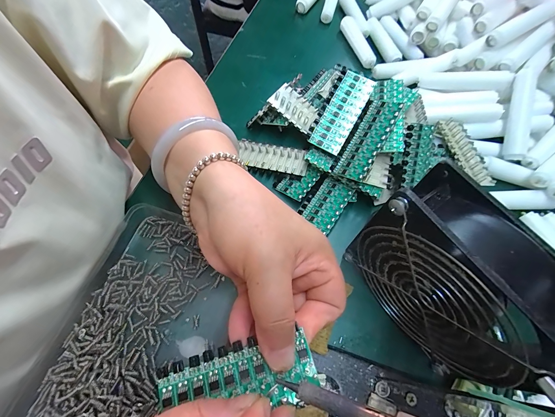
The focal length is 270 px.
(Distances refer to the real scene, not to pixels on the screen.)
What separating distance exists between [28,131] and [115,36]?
0.301ft

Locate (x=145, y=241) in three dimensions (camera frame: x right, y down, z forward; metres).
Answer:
(-0.120, 0.030, 0.246)

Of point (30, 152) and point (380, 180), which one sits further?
point (380, 180)

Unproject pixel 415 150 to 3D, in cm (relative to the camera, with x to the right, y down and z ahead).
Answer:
(12.4, -5.3, 24.4)

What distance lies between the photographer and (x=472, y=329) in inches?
5.68

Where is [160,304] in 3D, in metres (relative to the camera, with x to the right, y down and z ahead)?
(-0.095, 0.078, 0.220)

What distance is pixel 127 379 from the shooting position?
0.195 meters

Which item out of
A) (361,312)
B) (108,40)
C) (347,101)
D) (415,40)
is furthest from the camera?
(415,40)

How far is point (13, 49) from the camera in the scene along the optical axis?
147 millimetres

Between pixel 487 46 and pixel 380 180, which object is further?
pixel 487 46

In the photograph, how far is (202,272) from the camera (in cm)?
23.4

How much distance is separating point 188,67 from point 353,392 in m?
0.299

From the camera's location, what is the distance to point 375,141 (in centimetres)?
23.5

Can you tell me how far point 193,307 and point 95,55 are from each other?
0.198m

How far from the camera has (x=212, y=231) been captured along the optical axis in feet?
0.495

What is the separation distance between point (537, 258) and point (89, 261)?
0.266m

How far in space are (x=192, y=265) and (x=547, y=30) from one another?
408 mm

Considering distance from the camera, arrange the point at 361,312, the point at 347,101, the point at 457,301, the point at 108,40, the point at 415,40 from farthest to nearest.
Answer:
1. the point at 415,40
2. the point at 347,101
3. the point at 361,312
4. the point at 108,40
5. the point at 457,301

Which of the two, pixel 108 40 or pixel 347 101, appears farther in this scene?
pixel 347 101

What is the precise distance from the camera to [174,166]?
0.617 ft

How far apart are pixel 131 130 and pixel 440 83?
324mm

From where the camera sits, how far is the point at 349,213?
0.901 ft

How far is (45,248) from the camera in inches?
6.54
